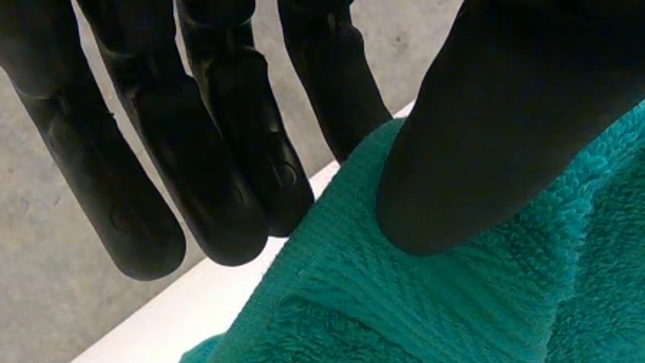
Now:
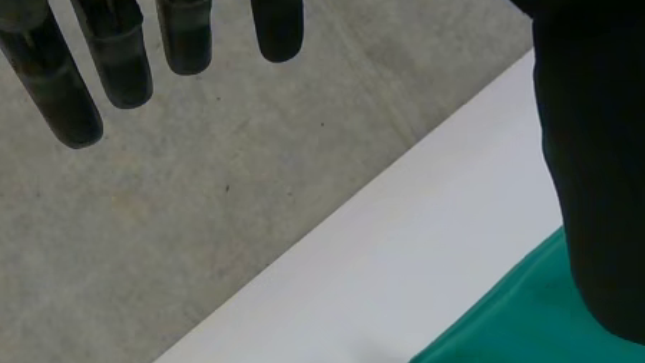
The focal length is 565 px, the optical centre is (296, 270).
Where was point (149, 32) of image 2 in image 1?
hidden
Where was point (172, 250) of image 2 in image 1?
[59, 275]
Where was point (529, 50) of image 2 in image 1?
[409, 103]
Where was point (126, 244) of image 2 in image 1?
[9, 268]
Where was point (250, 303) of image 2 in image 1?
[138, 332]
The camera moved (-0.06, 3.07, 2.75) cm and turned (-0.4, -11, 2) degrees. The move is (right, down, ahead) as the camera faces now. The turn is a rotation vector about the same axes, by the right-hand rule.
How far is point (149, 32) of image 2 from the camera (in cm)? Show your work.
Match in image 1: hidden, so can't triangulate
Depth by eye ≈ 57.7 cm
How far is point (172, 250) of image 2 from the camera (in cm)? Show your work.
Match in image 1: (59, 275)
Lens distortion: small
With the camera's turn undone = (59, 275) rotated by (0.4, 11, -2) degrees = (179, 277)
Shift in y = 277 - 250 = 27 px
Pixels from centre = 277 - 270 = 7 px
Depth = (focal length × move down - pixels from centre × move ahead) / shift = (565 × 3.07 - 7 × 2.75) / 27 = (1734.55 - 19.25) / 27 = 1715.3 / 27 = 63.5 cm
